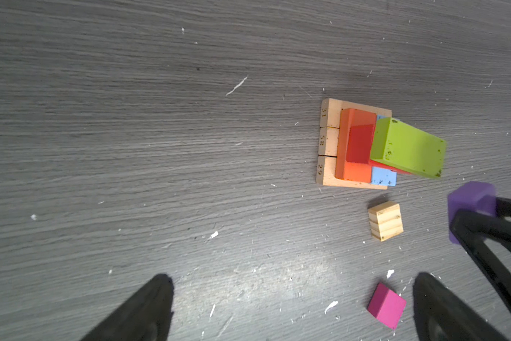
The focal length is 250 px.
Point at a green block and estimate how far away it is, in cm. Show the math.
Position in the image: (405, 148)
Edges: (401, 170), (415, 128)
Span in pixels = √((415 − 401)² + (170 − 128)²) = 44 px
Physical span ≈ 3.2 cm
Depth = focal length × physical span ÷ span in pixels = 250 × 3.2 ÷ 44 = 18.2 cm
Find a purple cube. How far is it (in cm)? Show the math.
Position in the image: (475, 197)
Edges: (447, 205), (495, 196)
Span in pixels = √((495 − 447)² + (205 − 196)²) = 49 px
Physical span ≈ 3.0 cm
Depth = focal length × physical span ÷ span in pixels = 250 × 3.0 ÷ 49 = 15.3 cm
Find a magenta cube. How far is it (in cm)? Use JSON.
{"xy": [386, 307], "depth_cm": 25.0}
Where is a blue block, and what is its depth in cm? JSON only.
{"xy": [383, 176], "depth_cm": 23.2}
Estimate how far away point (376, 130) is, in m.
0.188
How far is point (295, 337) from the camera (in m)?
0.230
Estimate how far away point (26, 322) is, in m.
0.160
